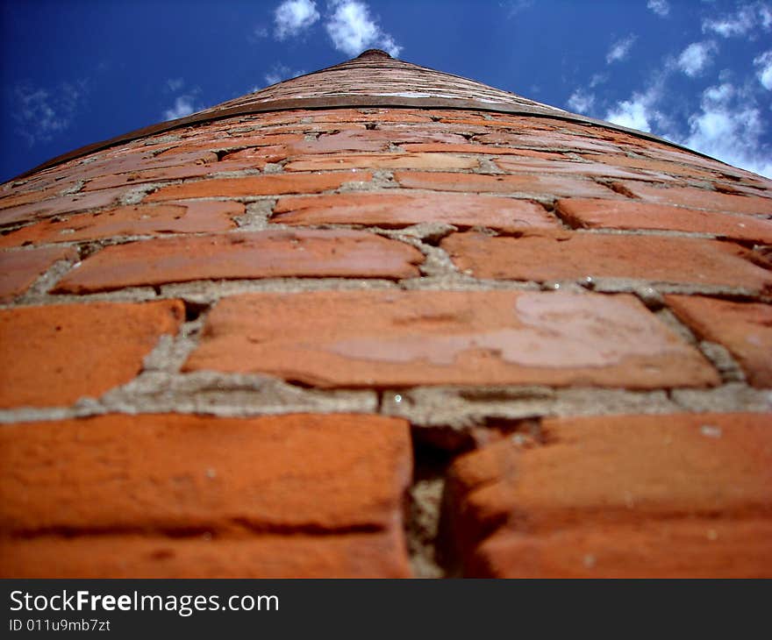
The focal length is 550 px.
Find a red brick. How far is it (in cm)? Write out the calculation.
Location: (446, 339)
Edge pixels: (205, 335), (705, 361)
Size in pixels = sqrt((705 - 205)^2 + (361 - 335)^2) = 501 px
True size ≈ 21.0 cm
Distance = focal length * true size / size in pixels = 550 * 21.0 / 501 = 23.1 cm
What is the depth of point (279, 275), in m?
0.272
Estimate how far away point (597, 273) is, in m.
0.276
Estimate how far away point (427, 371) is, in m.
0.217
